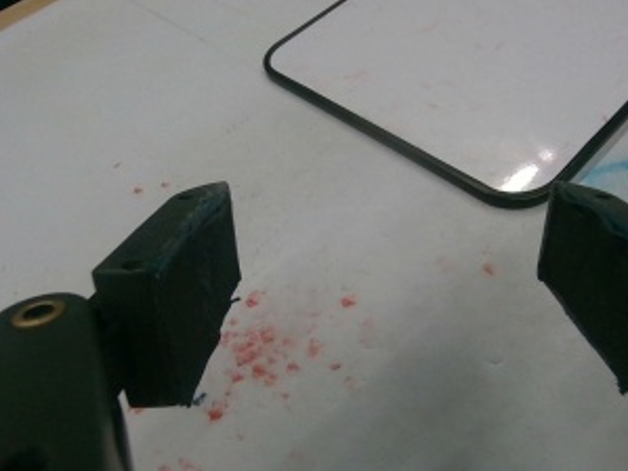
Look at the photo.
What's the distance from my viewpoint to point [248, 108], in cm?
21.9
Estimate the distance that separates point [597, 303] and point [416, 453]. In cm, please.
6.2
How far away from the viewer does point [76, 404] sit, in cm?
5.7
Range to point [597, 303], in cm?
8.1
